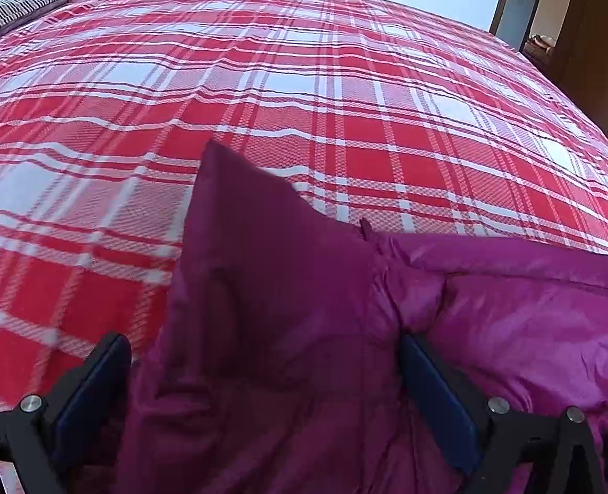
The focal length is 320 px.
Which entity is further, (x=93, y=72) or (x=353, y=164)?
(x=93, y=72)

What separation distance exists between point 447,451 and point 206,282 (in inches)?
3.66

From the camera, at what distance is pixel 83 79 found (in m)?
0.24

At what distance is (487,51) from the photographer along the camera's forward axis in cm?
54.8

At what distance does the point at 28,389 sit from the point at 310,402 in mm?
117

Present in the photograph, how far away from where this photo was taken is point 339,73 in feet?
0.95

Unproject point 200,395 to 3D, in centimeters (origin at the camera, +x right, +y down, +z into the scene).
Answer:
(-3.3, 5.0, 9.6)

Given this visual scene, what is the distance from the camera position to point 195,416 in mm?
92

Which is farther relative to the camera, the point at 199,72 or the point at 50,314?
the point at 199,72

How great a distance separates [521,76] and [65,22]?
3.045ft

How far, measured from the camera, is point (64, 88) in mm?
227

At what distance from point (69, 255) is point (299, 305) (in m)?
0.12

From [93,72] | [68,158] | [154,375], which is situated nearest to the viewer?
[154,375]

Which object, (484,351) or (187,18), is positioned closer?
(484,351)

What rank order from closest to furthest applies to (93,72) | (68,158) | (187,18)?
(68,158)
(93,72)
(187,18)

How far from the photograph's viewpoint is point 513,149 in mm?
263

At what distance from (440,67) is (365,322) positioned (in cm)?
39.7

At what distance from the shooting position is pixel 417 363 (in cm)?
10.2

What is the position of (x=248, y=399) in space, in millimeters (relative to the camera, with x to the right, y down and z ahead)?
(-18, 53, 103)

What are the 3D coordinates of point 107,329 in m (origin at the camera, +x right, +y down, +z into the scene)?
(-0.082, 0.036, 0.116)

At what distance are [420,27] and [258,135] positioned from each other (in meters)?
0.57

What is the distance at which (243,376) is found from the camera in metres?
0.11

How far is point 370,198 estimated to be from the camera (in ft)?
0.61
